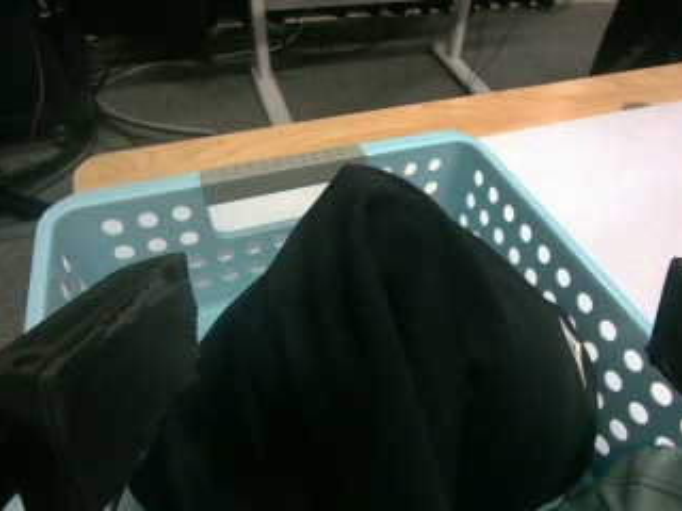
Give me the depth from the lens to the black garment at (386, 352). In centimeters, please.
8.6 cm.
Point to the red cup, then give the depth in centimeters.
I don't see the red cup anywhere in the frame.
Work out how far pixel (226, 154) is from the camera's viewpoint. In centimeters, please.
40.2 cm.
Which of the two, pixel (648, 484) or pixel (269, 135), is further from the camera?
Pixel (269, 135).
